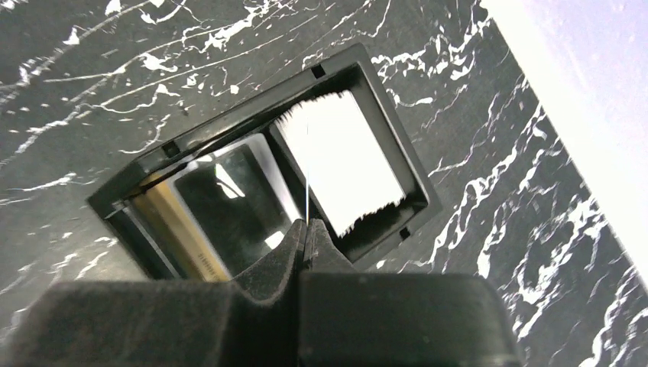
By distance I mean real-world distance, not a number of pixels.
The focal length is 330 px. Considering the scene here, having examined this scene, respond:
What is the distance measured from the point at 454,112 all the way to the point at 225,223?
0.771 feet

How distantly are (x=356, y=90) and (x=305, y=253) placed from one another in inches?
5.33

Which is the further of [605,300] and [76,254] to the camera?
[605,300]

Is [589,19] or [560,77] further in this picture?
[560,77]

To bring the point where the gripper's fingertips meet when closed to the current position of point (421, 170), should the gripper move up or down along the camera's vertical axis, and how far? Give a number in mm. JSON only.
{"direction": "up", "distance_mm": 29}

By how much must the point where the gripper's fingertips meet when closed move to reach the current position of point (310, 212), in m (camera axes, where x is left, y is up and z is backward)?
(0.001, 0.001, -0.068)

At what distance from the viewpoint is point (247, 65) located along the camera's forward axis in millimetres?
248

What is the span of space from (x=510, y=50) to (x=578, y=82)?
0.07m

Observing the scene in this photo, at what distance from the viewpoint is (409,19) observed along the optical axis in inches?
11.70

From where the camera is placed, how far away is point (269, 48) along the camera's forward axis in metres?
0.25

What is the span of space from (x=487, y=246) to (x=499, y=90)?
0.527ft

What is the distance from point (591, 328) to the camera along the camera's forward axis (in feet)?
1.32

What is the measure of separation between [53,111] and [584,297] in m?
0.55

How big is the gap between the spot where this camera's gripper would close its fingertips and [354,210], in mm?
75

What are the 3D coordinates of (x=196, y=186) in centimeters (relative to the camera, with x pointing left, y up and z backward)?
(8.3, 0.0, -21.4)

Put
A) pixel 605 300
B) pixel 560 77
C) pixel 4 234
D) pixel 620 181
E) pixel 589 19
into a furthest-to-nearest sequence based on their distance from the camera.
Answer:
1. pixel 605 300
2. pixel 620 181
3. pixel 560 77
4. pixel 589 19
5. pixel 4 234

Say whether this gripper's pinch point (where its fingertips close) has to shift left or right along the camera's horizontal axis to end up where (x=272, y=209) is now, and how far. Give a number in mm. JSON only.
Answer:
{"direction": "left", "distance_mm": 28}

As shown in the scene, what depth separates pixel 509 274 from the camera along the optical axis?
1.152 ft

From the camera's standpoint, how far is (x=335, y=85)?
0.668ft

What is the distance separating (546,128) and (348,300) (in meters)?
0.42

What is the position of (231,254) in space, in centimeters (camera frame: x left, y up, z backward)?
(6.3, -4.6, -22.4)

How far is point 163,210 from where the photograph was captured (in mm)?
208

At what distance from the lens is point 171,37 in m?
0.23

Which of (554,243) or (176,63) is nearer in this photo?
(176,63)

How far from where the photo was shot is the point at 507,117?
0.34 m

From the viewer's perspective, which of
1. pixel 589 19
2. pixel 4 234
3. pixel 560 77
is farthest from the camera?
pixel 560 77

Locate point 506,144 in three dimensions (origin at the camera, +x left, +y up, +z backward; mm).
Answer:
(-190, 45, -344)
